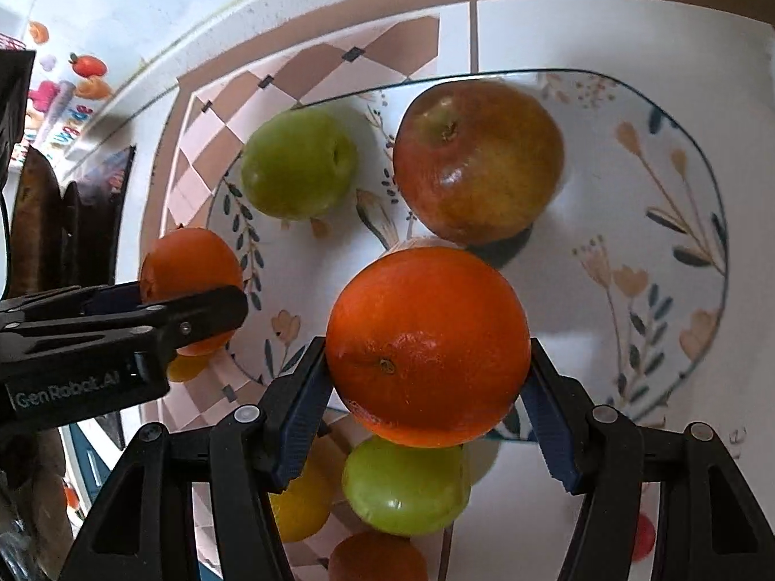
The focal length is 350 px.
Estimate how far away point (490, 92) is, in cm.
10.8
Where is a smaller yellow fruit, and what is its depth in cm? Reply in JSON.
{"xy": [300, 509], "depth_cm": 13.7}
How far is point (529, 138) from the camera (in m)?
0.11
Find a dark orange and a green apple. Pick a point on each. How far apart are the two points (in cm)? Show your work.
Dark orange: pixel (428, 332), depth ≈ 8.4 cm
Green apple: pixel (300, 156), depth ≈ 14.4 cm
Offset across the image ≈ 8.2 cm
Depth offset = 14.4 - 8.4 = 6.0 cm
Total distance = √(offset across the image² + depth offset²) = √(8.2² + 6.0²) = 10.2 cm
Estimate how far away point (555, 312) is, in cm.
14.4
